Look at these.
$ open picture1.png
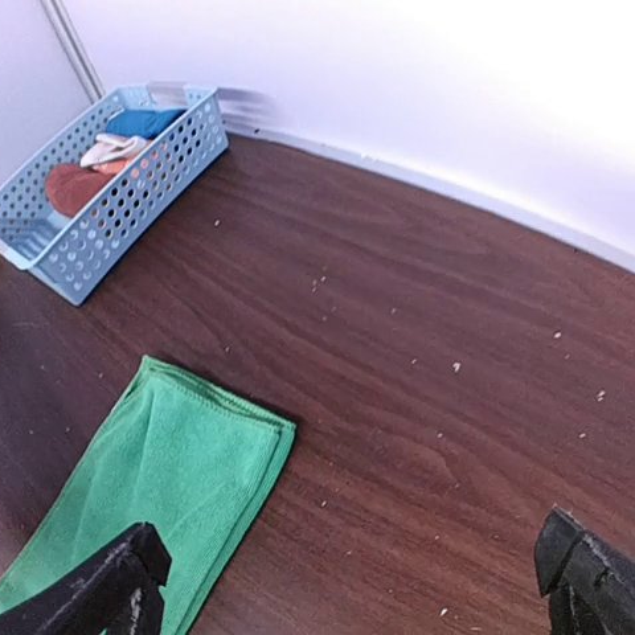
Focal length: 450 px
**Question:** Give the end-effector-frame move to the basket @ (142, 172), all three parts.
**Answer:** 21.2 cm to the left / 5.5 cm up / 37.2 cm forward

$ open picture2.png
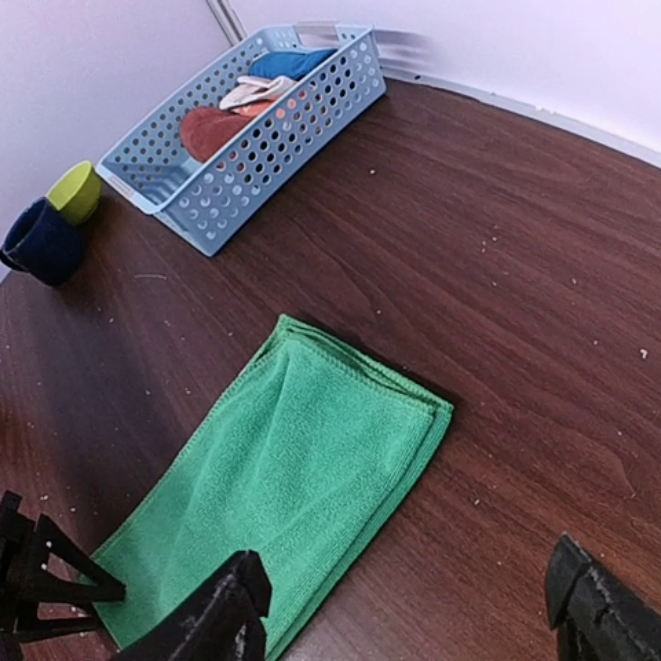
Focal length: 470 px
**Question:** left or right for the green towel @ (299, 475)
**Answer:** left

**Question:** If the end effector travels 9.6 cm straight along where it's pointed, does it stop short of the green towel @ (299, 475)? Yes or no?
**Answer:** yes

